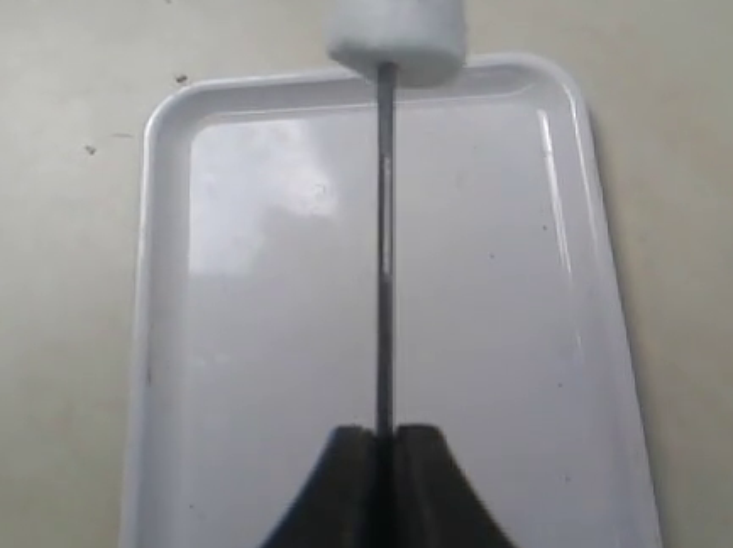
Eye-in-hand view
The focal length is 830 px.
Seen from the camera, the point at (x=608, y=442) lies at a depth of 30 centimetres.
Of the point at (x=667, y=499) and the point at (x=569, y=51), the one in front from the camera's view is the point at (x=667, y=499).
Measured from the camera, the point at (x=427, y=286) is 33 centimetres away.
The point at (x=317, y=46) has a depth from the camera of 36 centimetres.
